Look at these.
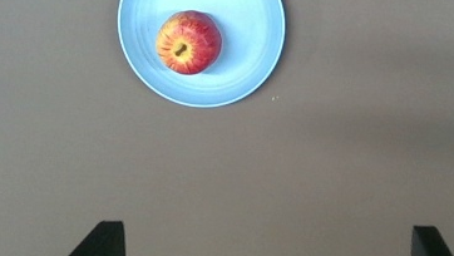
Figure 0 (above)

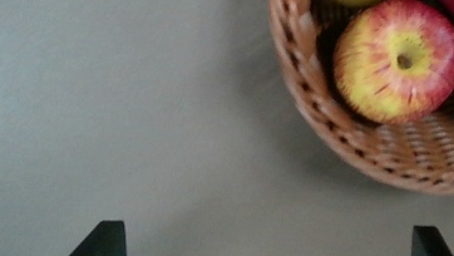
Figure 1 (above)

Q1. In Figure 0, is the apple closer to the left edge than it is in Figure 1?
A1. yes

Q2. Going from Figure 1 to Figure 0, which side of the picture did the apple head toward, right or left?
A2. left

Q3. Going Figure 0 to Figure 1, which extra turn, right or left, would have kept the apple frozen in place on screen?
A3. right

